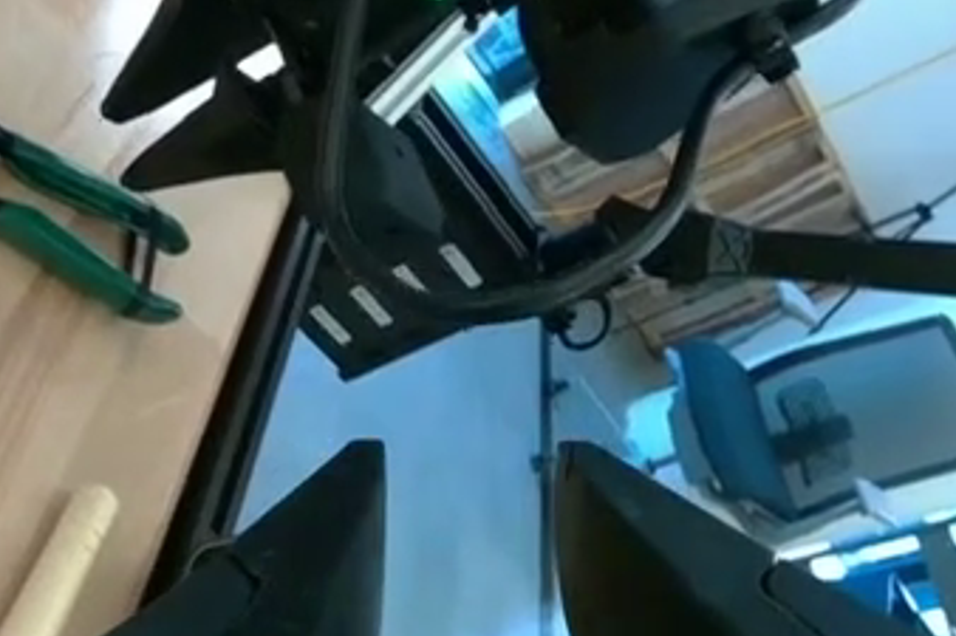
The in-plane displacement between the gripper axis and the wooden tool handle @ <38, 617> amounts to 4.6 in to the left and 5.1 in down.
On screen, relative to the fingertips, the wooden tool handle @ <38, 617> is lower.
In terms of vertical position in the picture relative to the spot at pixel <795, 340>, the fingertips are further down.
